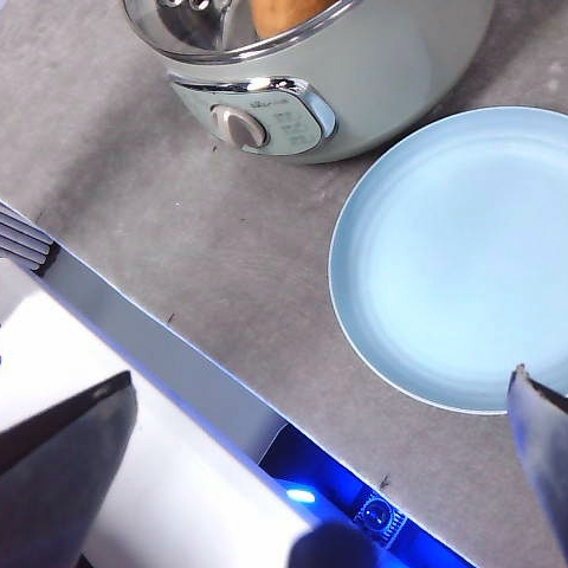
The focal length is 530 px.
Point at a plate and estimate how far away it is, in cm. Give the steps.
Position in the image: (499, 243)
Opposite edges: (460, 113), (525, 364)
Size in the image = sqrt((525 - 460)**2 + (364 - 113)**2) = 259 px
Real size ~ 17.1 cm
Depth = focal length * real size / size in the image = 530 * 17.1 / 259 = 35.0 cm
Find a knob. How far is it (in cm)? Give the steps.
Position in the image: (239, 129)
Opposite edges: (212, 114), (266, 141)
Size in the image = sqrt((266 - 212)**2 + (141 - 114)**2) = 60 px
Real size ~ 3.9 cm
Depth = focal length * real size / size in the image = 530 * 3.9 / 60 = 34.5 cm
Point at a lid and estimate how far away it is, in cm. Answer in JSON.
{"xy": [211, 32], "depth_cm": 41.3}
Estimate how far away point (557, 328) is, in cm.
31.6
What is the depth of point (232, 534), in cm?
36.2
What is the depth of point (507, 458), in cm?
30.9
